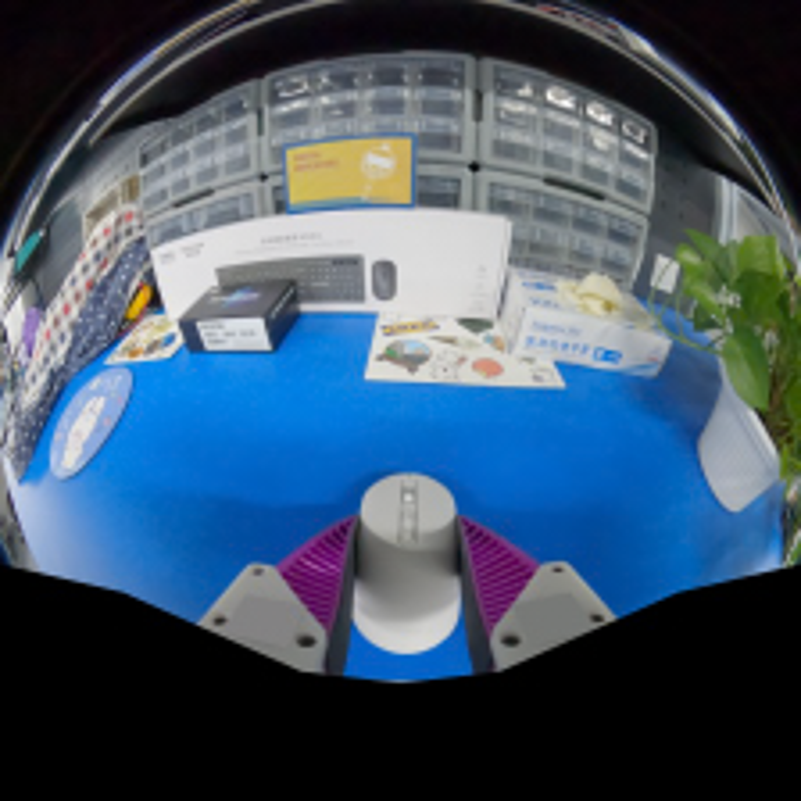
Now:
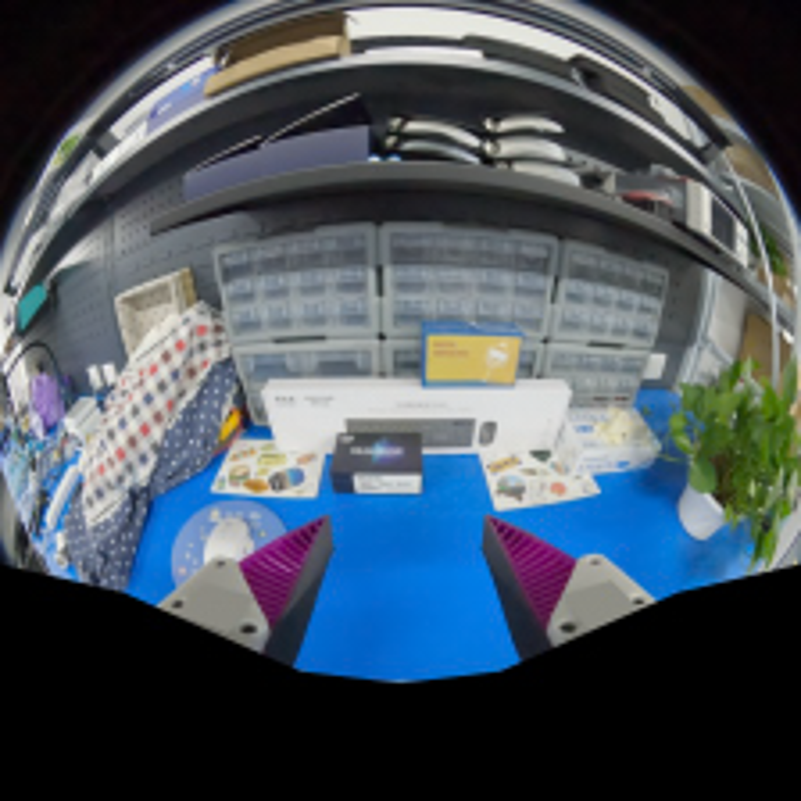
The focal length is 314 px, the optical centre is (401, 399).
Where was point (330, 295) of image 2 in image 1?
[219, 148]
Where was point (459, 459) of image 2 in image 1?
[348, 319]
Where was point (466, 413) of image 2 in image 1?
[348, 247]
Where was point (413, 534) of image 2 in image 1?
[235, 398]
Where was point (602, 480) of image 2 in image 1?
[570, 372]
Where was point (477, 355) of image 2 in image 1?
[350, 165]
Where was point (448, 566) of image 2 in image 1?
[252, 446]
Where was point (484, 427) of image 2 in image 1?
[377, 270]
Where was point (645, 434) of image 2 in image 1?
[645, 320]
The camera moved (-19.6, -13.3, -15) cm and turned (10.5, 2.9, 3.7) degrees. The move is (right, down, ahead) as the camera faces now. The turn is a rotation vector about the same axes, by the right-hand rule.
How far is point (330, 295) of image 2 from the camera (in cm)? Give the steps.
In image 1: (219, 148)
Lens distortion: too large to triangulate
Depth ≈ 47.1 cm
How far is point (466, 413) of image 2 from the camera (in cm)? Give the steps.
In image 1: (348, 247)
Lens distortion: too large to triangulate
Depth ≈ 50.8 cm
